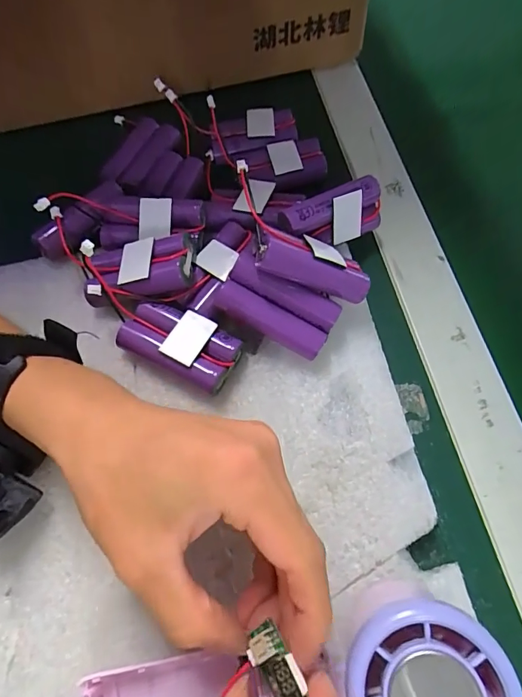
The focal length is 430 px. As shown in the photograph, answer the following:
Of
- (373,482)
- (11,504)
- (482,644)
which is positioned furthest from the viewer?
(373,482)

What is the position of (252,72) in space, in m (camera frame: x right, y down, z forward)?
(-0.008, -0.241, 0.376)

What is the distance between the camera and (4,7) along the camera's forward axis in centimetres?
26.3

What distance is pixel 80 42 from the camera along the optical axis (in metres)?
0.30

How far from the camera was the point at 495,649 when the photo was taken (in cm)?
14.6

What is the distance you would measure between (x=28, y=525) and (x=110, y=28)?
0.997 feet

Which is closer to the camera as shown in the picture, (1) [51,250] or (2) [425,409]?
(2) [425,409]

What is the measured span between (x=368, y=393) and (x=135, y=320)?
14.1cm

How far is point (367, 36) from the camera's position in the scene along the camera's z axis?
1.945 feet

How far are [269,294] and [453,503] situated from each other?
0.489ft

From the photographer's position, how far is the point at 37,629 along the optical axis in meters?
0.20

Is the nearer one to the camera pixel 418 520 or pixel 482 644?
pixel 482 644

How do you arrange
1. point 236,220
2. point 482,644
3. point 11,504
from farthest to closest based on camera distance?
1. point 236,220
2. point 11,504
3. point 482,644

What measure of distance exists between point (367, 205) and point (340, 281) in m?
0.07

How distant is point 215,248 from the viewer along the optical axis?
0.27 m

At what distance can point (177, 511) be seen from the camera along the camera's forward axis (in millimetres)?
154

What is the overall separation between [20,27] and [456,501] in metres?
0.39

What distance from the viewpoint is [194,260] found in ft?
0.87

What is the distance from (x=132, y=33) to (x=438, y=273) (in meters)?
0.26

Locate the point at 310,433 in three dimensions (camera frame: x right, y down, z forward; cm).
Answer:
(2.7, 4.7, 23.7)

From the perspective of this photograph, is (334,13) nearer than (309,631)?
No

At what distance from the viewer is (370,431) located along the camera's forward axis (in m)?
0.23

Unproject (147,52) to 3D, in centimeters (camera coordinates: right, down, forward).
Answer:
(-8.5, -22.1, 32.3)
